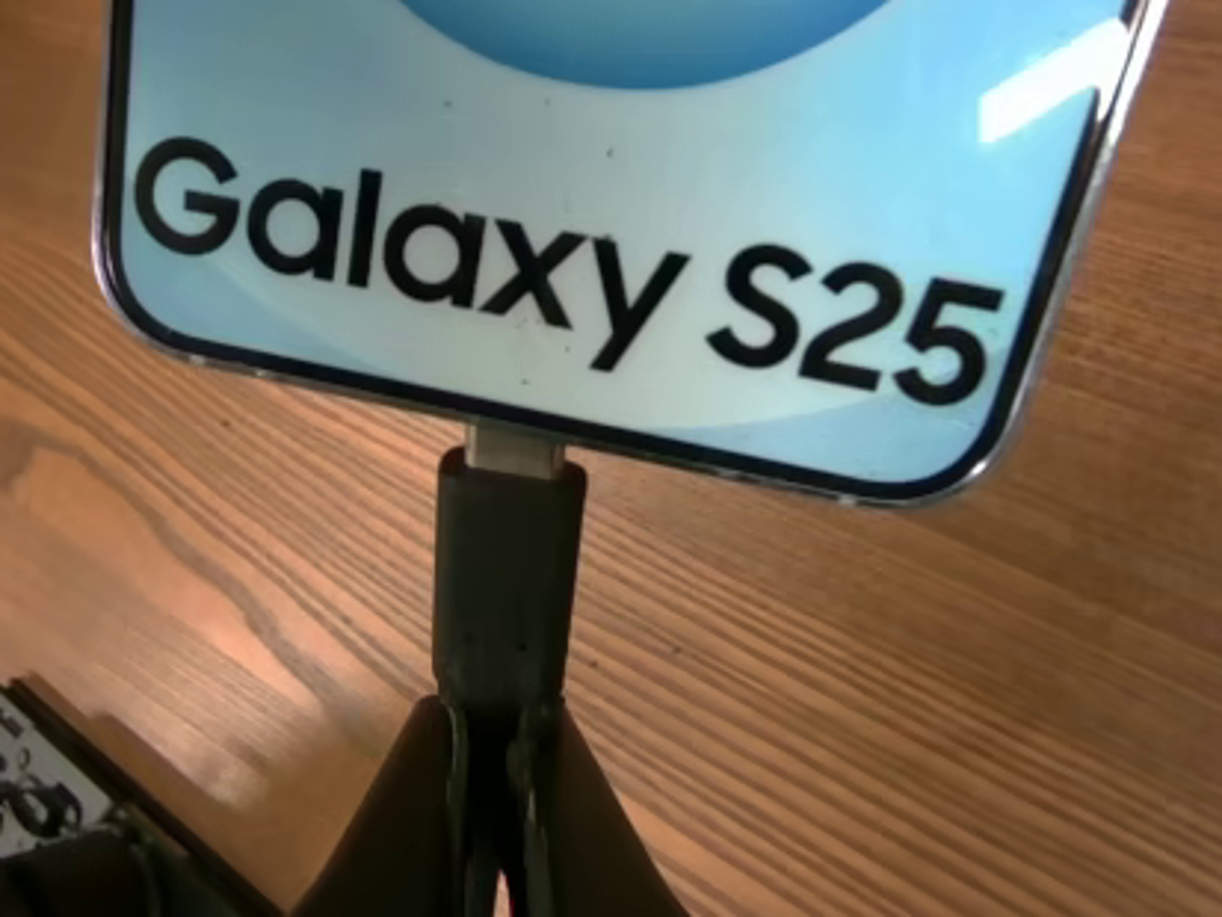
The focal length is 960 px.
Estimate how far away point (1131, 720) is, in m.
0.30
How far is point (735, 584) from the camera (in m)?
0.37
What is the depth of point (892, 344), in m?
0.07
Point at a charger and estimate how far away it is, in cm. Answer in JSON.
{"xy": [510, 563], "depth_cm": 8.5}
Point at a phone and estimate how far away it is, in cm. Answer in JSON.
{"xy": [590, 125], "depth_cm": 6.9}
